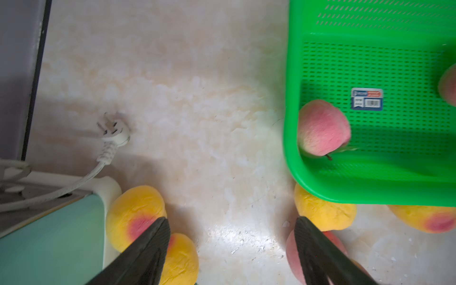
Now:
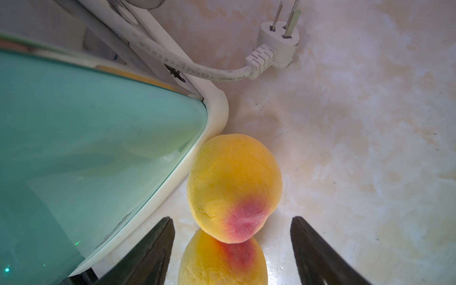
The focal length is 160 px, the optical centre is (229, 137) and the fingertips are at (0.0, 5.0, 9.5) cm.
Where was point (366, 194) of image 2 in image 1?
[213, 162]
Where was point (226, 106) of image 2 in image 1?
[112, 182]
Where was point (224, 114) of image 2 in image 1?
[114, 186]
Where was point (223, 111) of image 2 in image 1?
[112, 185]
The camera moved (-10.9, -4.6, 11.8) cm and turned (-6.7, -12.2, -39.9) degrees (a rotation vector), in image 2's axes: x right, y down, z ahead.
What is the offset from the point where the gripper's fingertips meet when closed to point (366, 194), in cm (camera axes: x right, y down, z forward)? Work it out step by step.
In image 1: (213, 162)
Lens distortion: small
With the camera's turn undone = (213, 162) rotated by (6.7, 12.2, 39.9) degrees = (239, 140)
Parallax in x = 239 − 366 = -127 px
Pixels from centre = 239 − 229 = 10 px
Depth = (focal length × move right − pixels from centre × move ahead) ÷ parallax = (160 × (-10.9) − 10 × 11.8) ÷ (-127) = (-1744 − 118) ÷ (-127) = -1862 ÷ (-127) = 14.7 cm
Right of the camera ≈ 12.7 cm
Down from the camera ≈ 4.9 cm
Offset = (right, down, depth) − fingertips = (12.7, 4.9, 14.7) − (0.0, 5.0, 9.5) = (12.7, -0.1, 5.2) cm
Would the fingertips close on that exact spot? no
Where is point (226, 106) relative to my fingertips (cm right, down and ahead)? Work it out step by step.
In image 1: (112, 182)
Lens distortion: small
With the camera's turn undone = (112, 182) rotated by (6.7, 12.2, 39.9) degrees = (160, 95)
Parallax in x = 160 − 226 = -66 px
Pixels from centre = 160 − 229 = -69 px
Depth = (focal length × move right − pixels from centre × move ahead) ÷ parallax = (160 × (-10.9) − (-69) × 11.8) ÷ (-66) = (-1744 − (-814.2)) ÷ (-66) = -929.8 ÷ (-66) = 14.1 cm
Right of the camera = (x − centre x) × depth ÷ focal length = (226 − 229) × 14.1 ÷ 160 = -0.3 cm
Down from the camera = (y − centre y) × depth ÷ focal length = (106 − 137) × 14.1 ÷ 160 = -2.7 cm
Offset = (right, down, depth) − fingertips = (-0.3, -2.7, 14.1) − (0.0, 5.0, 9.5) = (-0.3, -7.7, 4.6) cm
Would the fingertips close on that exact spot? no
